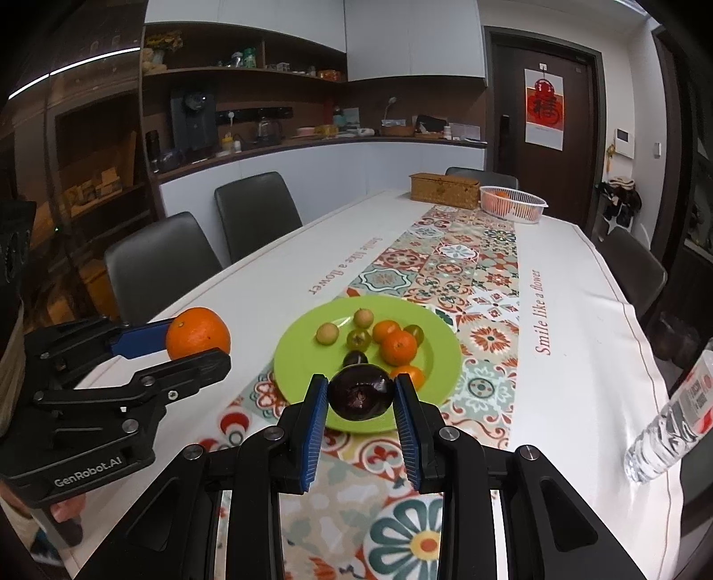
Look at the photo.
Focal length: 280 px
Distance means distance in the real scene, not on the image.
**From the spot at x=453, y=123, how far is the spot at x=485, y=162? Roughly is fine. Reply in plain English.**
roughly 44 cm

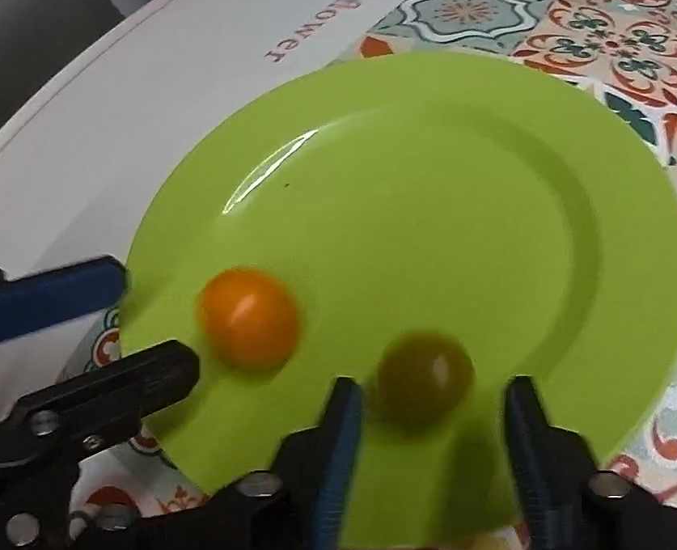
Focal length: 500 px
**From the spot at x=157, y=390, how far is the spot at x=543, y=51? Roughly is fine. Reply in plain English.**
roughly 26 cm

